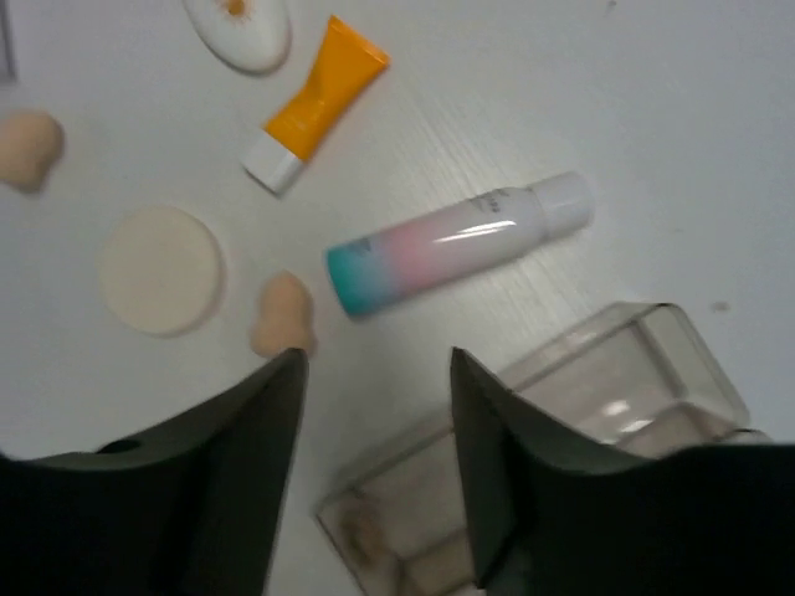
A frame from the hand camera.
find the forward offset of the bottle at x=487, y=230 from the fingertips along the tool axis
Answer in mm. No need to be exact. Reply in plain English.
To be level with the bottle at x=487, y=230, the gripper must still advance 126 mm.
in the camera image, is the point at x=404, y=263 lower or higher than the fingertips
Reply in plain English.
The point at x=404, y=263 is higher in the camera image.
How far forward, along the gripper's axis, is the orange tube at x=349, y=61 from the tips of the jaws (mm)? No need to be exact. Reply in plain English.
The along-axis distance from the fingertips to the orange tube works out to 233 mm.
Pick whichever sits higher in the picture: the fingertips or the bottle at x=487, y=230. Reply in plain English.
In the picture, the bottle at x=487, y=230 appears higher than the fingertips.
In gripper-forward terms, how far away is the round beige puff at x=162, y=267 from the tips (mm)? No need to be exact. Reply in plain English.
The remaining forward travel before the fingers are even with the round beige puff at x=162, y=267 is 145 mm.
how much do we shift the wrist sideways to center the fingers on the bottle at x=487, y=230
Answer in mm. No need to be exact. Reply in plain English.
The lateral shift required before the jaws line up with the bottle at x=487, y=230 is 56 mm right.
